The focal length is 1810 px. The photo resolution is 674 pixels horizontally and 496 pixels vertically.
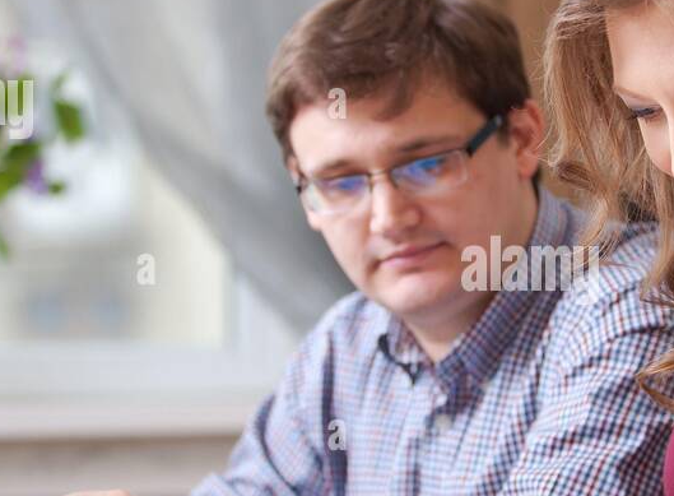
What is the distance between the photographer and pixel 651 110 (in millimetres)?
1346

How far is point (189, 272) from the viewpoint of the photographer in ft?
9.52

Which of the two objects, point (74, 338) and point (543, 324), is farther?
point (74, 338)

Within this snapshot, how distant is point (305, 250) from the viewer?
8.96ft

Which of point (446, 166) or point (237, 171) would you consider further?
point (237, 171)

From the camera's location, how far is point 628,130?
59.8 inches

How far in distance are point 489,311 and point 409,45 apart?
279 mm

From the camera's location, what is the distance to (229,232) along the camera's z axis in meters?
2.74

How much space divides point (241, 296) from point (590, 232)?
130 cm

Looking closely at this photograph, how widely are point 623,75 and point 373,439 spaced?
0.66 meters

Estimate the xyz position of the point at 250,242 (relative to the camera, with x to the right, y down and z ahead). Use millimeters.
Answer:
(-128, -7, 2733)

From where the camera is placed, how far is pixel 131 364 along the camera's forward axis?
2871mm

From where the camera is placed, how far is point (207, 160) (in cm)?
275

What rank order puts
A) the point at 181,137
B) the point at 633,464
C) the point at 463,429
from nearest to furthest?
the point at 633,464 < the point at 463,429 < the point at 181,137

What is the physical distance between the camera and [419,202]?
180 cm

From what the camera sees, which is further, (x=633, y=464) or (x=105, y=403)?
(x=105, y=403)

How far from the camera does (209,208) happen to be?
274cm

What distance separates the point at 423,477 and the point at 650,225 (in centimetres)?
35

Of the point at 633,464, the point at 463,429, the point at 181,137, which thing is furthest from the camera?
the point at 181,137

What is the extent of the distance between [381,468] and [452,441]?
0.36ft

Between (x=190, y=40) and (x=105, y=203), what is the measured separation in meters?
0.29

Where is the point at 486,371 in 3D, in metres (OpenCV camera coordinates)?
(0.15, 0.12, 1.78)

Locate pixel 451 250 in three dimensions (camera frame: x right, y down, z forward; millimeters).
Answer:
(113, 2, 1799)
